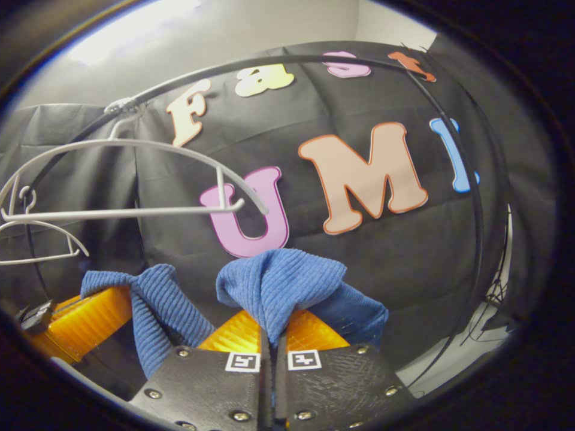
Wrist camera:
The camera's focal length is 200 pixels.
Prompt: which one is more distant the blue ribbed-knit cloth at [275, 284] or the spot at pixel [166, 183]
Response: The spot at pixel [166, 183].

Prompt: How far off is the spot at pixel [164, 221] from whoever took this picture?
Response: 59.7cm.

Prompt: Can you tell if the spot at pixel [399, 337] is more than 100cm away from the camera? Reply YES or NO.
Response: NO.

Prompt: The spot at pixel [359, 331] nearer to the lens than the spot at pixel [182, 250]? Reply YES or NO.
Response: YES.

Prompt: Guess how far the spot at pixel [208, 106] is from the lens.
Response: 60.4cm.

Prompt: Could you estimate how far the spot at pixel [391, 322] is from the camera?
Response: 47.1cm.

